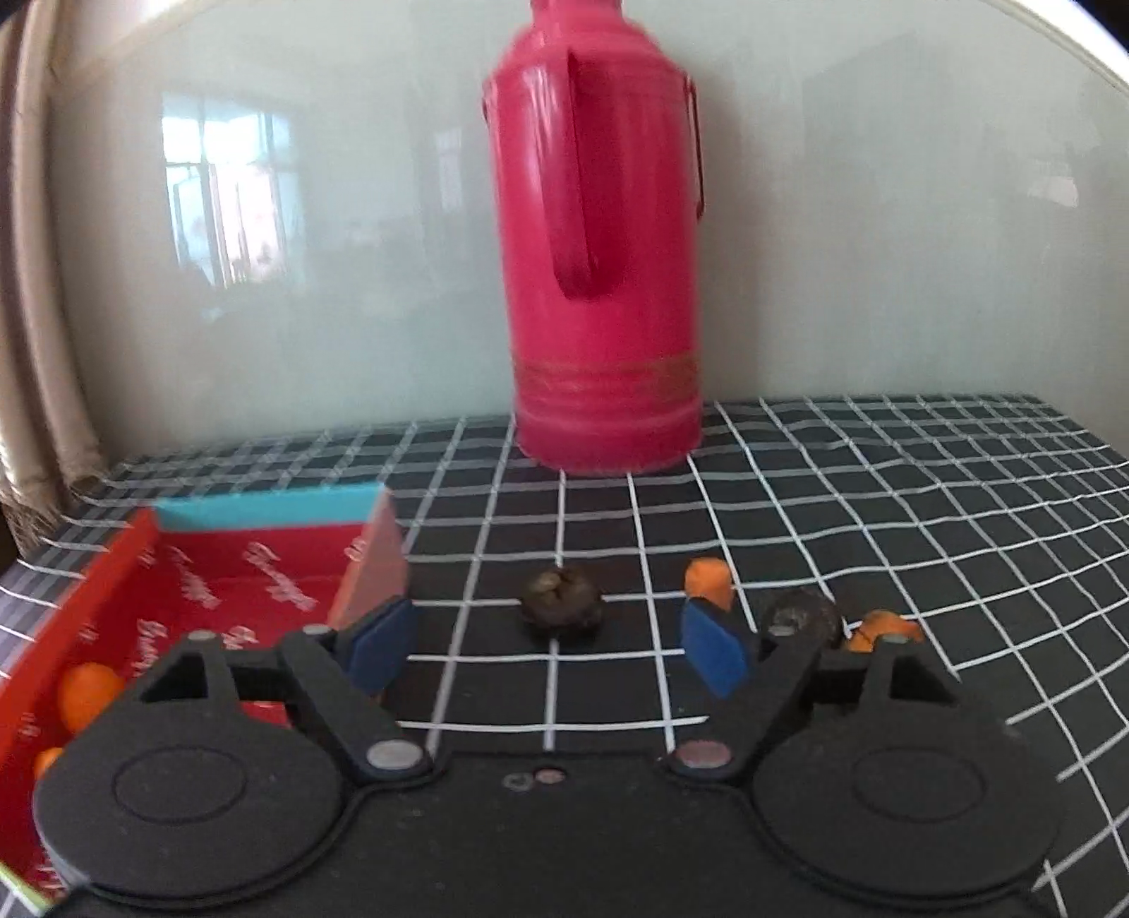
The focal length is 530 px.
Ranked by vertical place in the image, with rank 1 nearest the top edge, which of the tall pink thermos or the small orange fruit at pixel (707, 580) has the higher-numbered rank?
Answer: The small orange fruit
If the camera panned left, would the red tray at pixel (125, 566)'s distance from the centre of the view grow?
Answer: No
